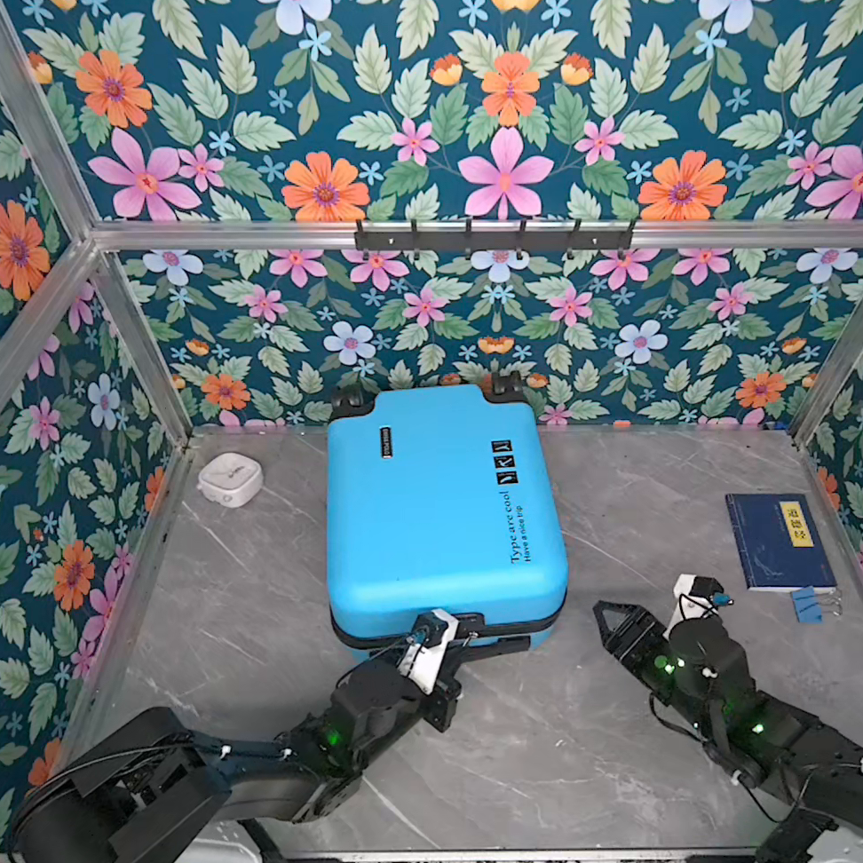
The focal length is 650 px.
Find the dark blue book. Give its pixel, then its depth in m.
(779, 534), 1.063 m
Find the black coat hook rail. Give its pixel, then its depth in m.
(469, 241), 0.932 m
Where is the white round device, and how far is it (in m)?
(228, 479), 1.101 m
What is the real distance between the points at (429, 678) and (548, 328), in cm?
62.8
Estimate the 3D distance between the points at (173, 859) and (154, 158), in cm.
83.7
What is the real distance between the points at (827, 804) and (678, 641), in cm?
17.8
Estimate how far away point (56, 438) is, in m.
0.909
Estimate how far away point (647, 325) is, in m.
1.091
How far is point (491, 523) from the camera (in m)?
0.835
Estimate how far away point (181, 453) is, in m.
1.242
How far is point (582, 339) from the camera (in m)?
1.109
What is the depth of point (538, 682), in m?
0.919
